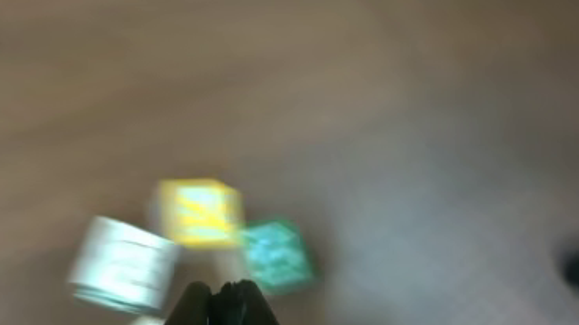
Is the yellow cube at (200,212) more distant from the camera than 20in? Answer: no
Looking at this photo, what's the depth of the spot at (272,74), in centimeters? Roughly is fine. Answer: 33
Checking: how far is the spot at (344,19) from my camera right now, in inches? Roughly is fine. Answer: 15
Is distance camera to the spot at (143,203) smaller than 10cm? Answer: no
